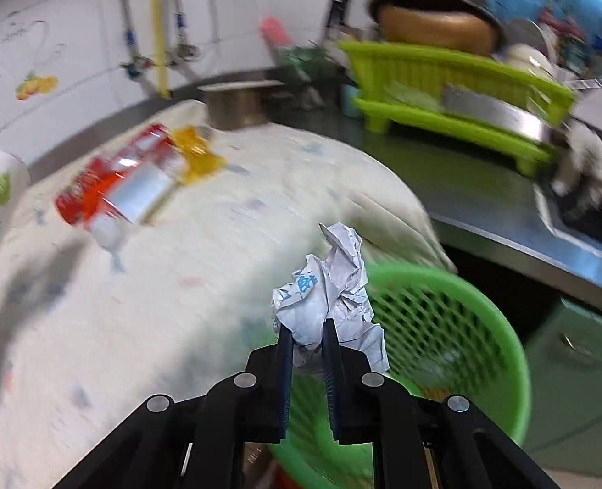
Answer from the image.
Operator: Give the pixel coordinates of the crumpled white-and-blue paper ball.
Robot: [328, 288]
Operator: Out of the steel pot at [236, 102] and the spot at pixel [112, 407], which is closer in?
Robot: The spot at pixel [112, 407]
Operator: Is a green dish rack visible? Write 1 for yes and 0 for no.
Robot: 1
